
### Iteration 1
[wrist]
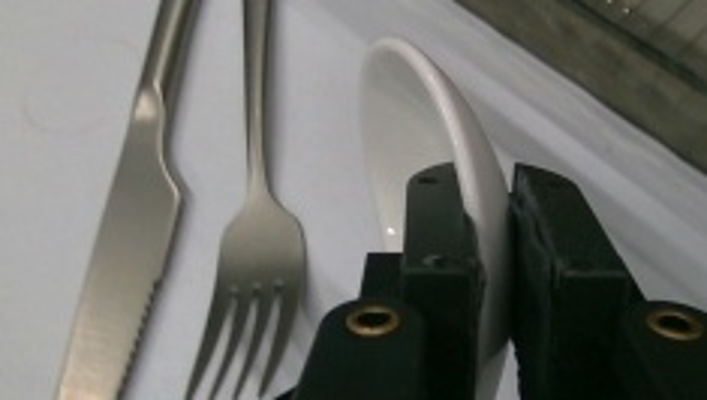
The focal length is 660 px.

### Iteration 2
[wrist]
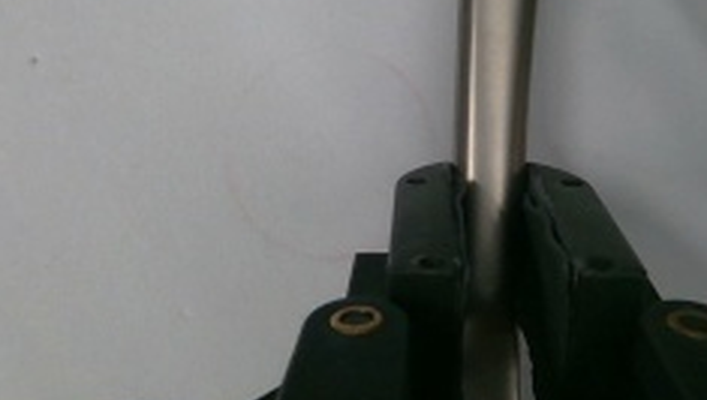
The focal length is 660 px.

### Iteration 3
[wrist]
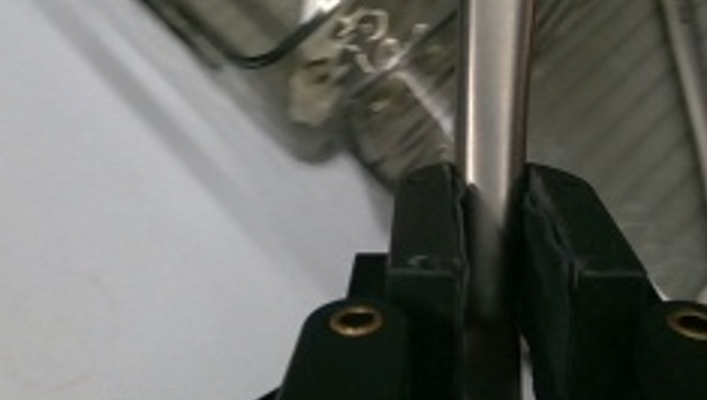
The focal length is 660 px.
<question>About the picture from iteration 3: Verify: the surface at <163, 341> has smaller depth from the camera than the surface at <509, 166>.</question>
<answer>no</answer>
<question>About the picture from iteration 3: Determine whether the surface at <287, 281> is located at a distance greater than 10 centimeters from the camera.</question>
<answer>yes</answer>
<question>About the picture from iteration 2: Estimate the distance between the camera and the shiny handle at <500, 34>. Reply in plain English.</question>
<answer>8.7 centimeters.</answer>
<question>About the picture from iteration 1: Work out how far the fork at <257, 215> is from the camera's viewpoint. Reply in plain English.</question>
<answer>Depth: 18.3 centimeters.</answer>
